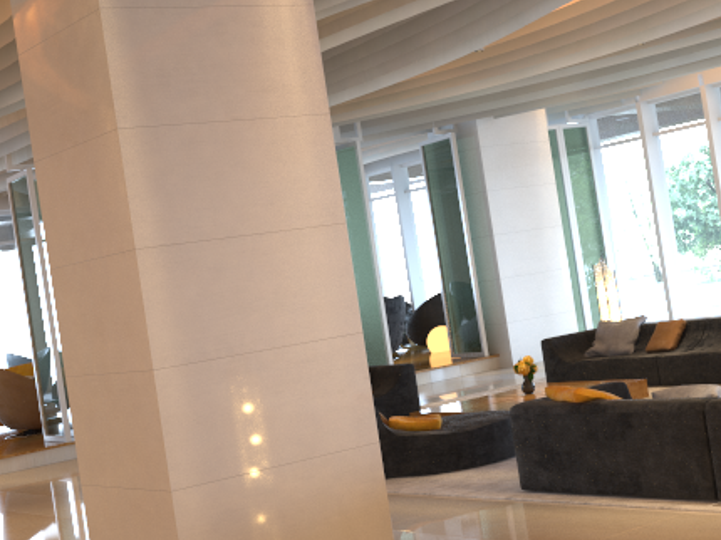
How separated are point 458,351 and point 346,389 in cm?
1332

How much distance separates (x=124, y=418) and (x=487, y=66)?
9239mm

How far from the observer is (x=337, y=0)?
34.8ft

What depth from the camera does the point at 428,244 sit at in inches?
1066

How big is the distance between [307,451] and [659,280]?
14.4 m

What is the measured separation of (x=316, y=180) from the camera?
843cm

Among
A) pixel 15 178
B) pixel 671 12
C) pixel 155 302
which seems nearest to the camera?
pixel 155 302

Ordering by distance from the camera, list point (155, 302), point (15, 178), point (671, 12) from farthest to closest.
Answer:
point (15, 178), point (671, 12), point (155, 302)

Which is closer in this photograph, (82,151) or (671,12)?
(82,151)

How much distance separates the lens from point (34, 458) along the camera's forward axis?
17.7 meters

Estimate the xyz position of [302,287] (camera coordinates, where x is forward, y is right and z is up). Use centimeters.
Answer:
(834, -31, -9)

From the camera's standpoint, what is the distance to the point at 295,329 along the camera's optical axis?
8292 mm

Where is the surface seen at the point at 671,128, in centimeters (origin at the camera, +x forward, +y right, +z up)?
(2124, 450, 206)

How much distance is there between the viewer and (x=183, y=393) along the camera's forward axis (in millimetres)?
7940

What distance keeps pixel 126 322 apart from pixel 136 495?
3.09 feet

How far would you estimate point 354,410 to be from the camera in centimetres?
843

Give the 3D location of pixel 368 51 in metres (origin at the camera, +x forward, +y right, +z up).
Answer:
(14.92, 0.08, 2.18)

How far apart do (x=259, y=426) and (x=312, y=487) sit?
46 cm

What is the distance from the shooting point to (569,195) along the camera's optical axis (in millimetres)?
22159

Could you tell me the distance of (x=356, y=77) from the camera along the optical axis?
15.9 meters

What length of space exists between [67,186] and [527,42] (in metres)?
8.20

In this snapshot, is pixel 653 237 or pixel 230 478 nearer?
pixel 230 478
